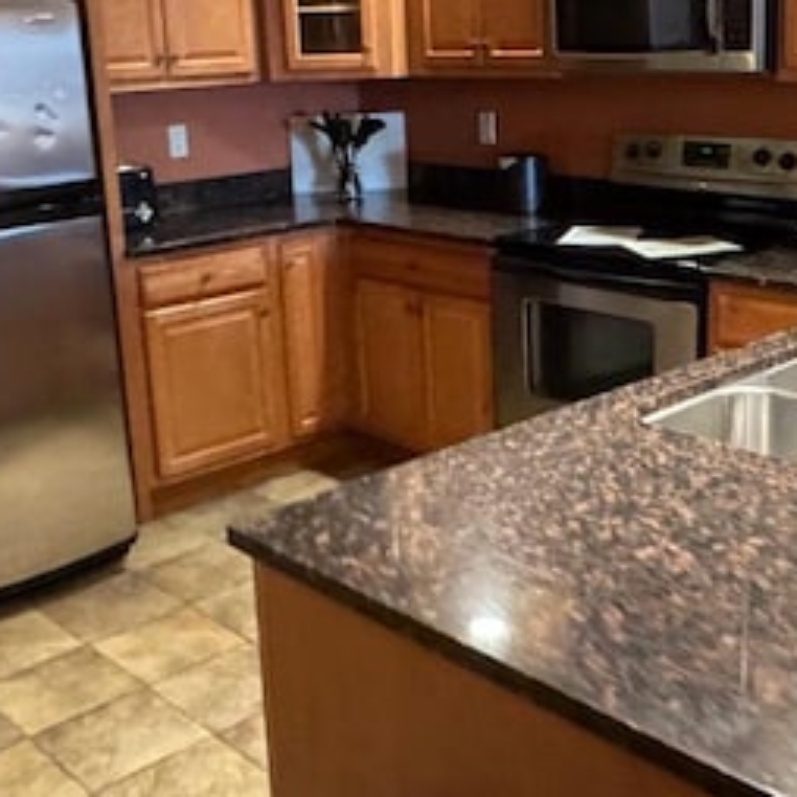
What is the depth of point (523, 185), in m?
4.137
